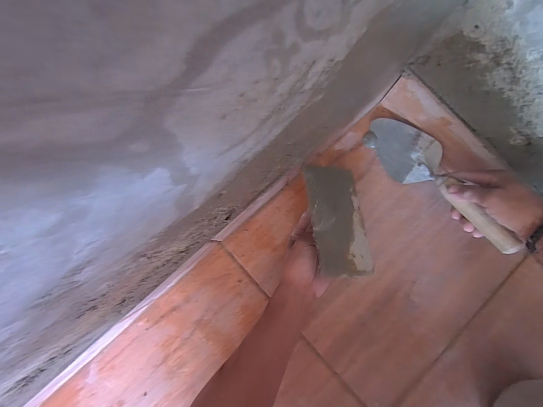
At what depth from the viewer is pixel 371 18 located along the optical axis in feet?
0.470

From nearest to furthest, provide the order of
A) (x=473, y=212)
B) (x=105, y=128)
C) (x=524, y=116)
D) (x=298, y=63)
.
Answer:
(x=105, y=128), (x=298, y=63), (x=524, y=116), (x=473, y=212)

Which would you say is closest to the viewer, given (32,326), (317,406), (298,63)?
(298,63)

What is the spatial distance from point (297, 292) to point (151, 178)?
296 mm

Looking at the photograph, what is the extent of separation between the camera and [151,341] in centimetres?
42.2

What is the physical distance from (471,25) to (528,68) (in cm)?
7.7

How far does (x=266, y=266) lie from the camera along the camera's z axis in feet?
1.476

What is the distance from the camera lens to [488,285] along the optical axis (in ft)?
1.491

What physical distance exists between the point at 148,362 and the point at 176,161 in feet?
1.396

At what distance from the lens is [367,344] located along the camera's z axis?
0.434 m

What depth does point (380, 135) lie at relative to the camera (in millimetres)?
475

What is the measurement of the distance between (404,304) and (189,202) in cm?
42.2

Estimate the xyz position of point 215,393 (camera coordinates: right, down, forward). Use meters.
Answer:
(-0.064, 0.220, 0.316)

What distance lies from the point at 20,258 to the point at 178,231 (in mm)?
115

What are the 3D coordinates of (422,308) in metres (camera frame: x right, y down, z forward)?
(0.248, 0.173, 0.442)

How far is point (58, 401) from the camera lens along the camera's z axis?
1.321ft

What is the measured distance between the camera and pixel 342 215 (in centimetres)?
38.6

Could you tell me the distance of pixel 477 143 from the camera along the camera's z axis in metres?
0.396

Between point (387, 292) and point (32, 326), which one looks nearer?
point (32, 326)

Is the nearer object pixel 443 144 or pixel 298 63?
pixel 298 63

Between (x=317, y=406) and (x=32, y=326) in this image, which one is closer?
(x=32, y=326)

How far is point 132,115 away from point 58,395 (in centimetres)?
52.9

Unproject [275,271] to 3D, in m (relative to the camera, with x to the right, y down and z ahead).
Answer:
(0.007, 0.113, 0.451)
